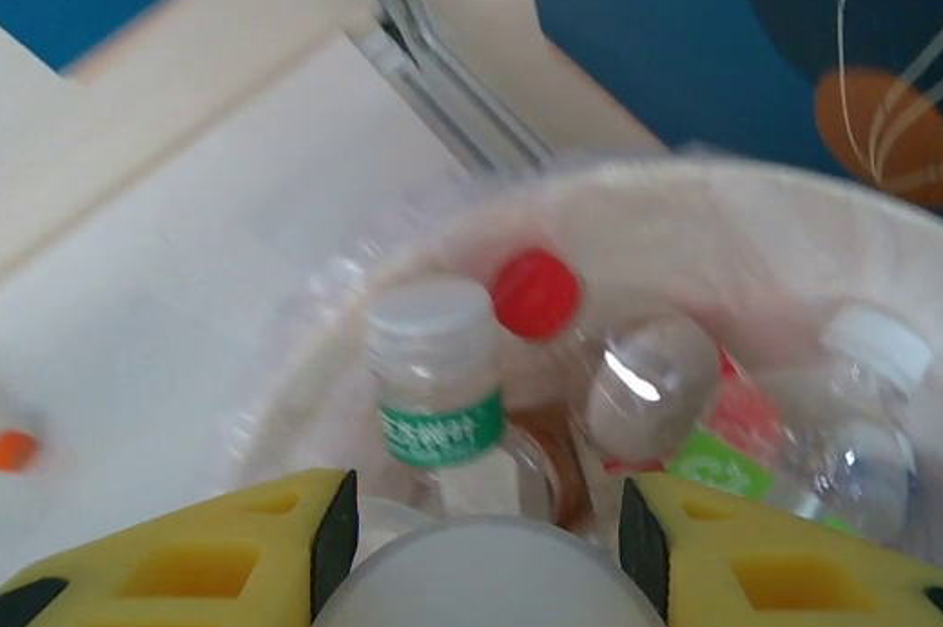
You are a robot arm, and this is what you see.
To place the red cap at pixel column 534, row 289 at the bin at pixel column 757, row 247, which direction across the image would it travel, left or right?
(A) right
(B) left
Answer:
(A)
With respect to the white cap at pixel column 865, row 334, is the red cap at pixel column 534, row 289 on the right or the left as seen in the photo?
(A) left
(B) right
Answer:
(A)
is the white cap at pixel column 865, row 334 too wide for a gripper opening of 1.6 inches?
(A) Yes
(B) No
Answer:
(B)
